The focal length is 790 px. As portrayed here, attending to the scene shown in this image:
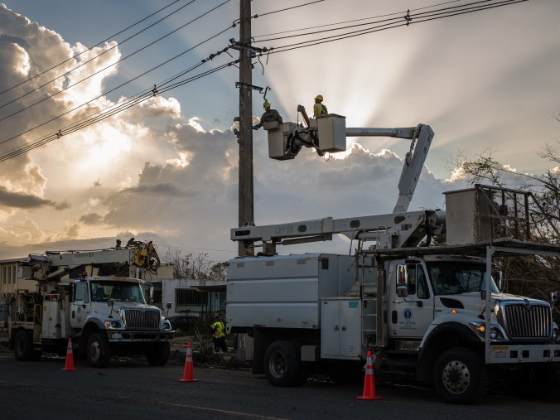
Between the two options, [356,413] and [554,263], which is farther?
[554,263]

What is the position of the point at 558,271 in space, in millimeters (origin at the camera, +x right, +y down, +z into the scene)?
(6348, 1396, 17825)

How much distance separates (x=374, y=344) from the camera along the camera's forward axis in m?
15.1

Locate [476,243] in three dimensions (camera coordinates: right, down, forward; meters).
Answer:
(3.36, 0.58, 13.38)

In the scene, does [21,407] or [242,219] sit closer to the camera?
[21,407]

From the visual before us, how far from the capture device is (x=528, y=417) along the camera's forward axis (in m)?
11.8

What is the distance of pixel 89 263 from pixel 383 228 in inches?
479

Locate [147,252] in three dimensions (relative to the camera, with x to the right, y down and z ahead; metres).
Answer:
(-4.01, 1.28, 23.90)

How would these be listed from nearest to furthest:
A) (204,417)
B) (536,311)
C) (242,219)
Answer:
(204,417) < (536,311) < (242,219)

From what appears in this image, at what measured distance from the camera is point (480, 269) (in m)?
14.8

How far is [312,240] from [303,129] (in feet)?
8.42

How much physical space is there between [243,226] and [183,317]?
27.3m

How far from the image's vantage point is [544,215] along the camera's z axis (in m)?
18.3

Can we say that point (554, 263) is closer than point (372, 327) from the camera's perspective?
No

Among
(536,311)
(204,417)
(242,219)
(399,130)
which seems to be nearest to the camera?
(204,417)

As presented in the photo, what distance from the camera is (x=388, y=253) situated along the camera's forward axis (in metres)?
15.1

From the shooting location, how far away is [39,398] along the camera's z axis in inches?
545

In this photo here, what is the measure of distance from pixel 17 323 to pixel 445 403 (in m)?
16.2

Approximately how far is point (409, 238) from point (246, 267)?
424cm

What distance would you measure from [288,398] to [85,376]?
6.24 meters

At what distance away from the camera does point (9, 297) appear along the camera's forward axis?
1026 inches

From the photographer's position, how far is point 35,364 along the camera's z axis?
23046mm

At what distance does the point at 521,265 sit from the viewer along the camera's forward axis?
63.2ft
